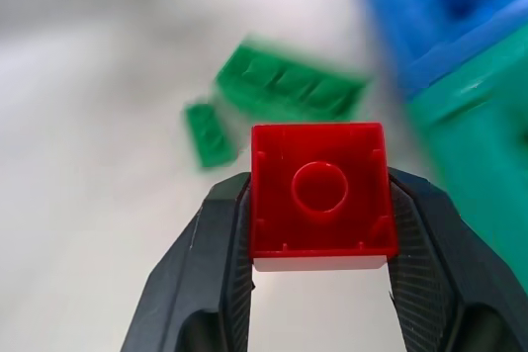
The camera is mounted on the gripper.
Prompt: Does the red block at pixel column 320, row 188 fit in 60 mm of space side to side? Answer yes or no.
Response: yes

